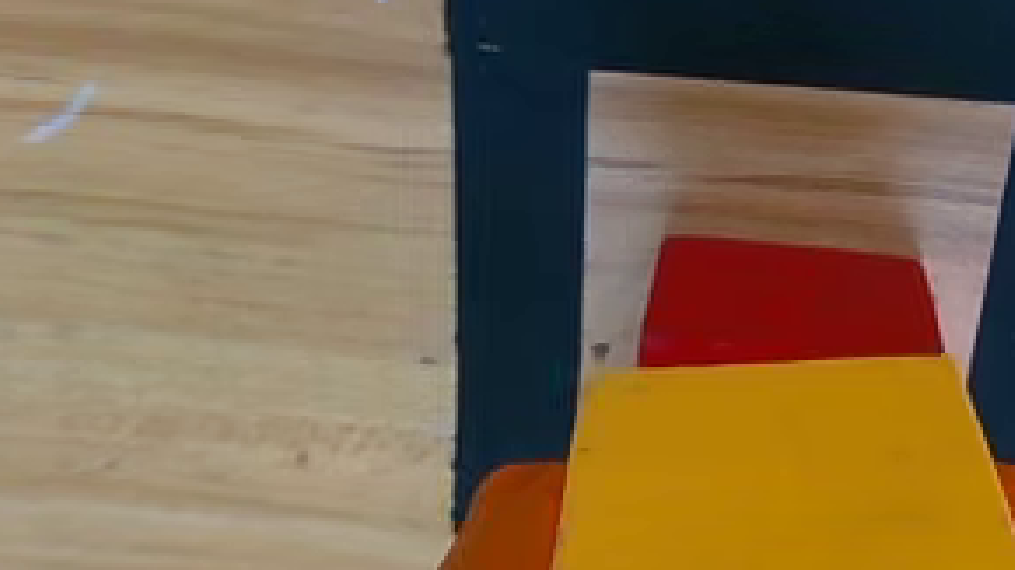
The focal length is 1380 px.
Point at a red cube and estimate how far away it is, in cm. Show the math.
Position in the image: (789, 305)
Edges: (649, 300), (932, 300)
Size in pixels = 932 - 649 = 283 px
Actual size ≈ 4.1 cm
Distance = focal length × actual size / size in pixels = 1380 × 4.1 / 283 = 20.0 cm
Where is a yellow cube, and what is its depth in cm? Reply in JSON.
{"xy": [789, 494], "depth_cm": 12.3}
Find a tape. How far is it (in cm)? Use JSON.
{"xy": [516, 239], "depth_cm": 21.0}
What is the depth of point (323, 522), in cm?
23.7
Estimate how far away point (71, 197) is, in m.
0.210
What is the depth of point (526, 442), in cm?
22.8
